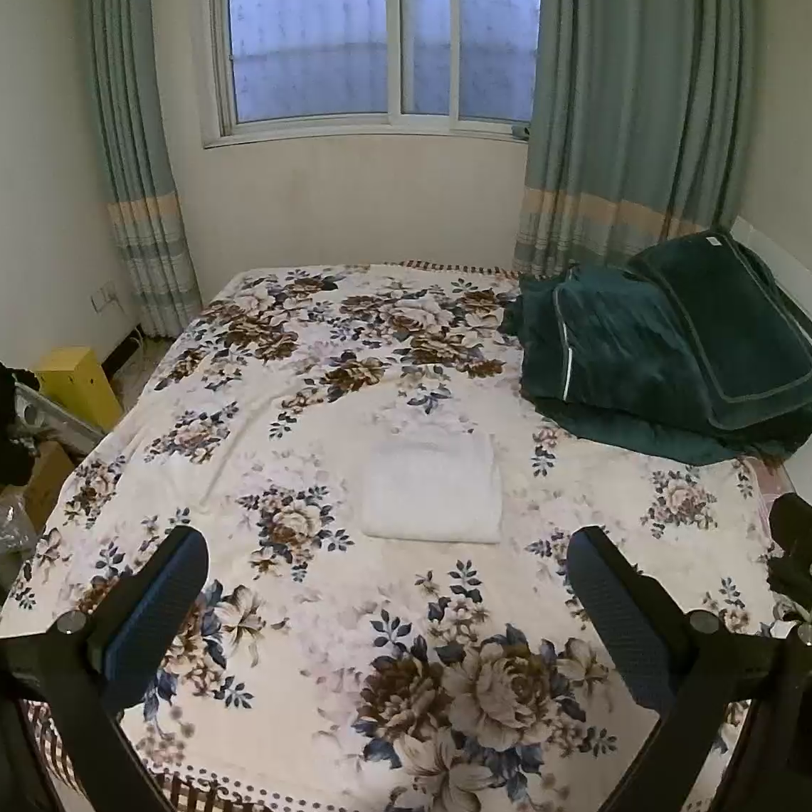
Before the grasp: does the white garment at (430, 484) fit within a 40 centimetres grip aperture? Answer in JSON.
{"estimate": true}

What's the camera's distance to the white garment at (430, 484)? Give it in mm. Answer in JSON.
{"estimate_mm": 843}

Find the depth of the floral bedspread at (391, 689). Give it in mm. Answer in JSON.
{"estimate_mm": 567}

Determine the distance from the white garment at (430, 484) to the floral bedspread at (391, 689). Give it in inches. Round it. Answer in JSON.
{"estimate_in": 16}

